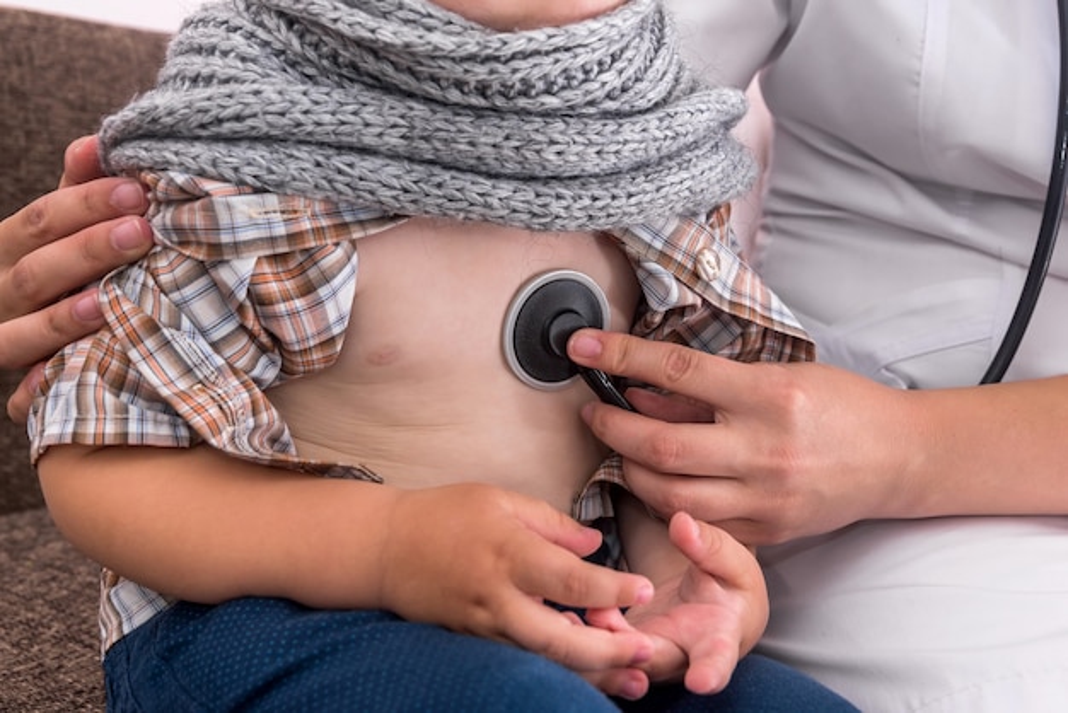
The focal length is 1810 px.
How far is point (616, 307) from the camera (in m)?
0.727
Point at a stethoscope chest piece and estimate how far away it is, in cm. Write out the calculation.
Position in the image: (550, 326)
Edge pixels: (521, 379), (580, 273)
Apparent size = sqrt((580 - 521)^2 + (379 - 273)^2) = 121 px
Physical size ≈ 4.7 cm
Depth = focal length * physical size / apparent size = 1810 * 4.7 / 121 = 70.3 cm
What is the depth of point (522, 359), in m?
0.697
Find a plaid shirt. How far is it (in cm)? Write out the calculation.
Position in the image: (296, 323)
Edge pixels: (50, 364), (760, 282)
Apparent size = sqrt((760 - 50)^2 + (364 - 282)^2) = 715 px
Physical size ≈ 25.9 cm
Depth = focal length * physical size / apparent size = 1810 * 25.9 / 715 = 65.6 cm
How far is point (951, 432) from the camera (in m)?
0.709
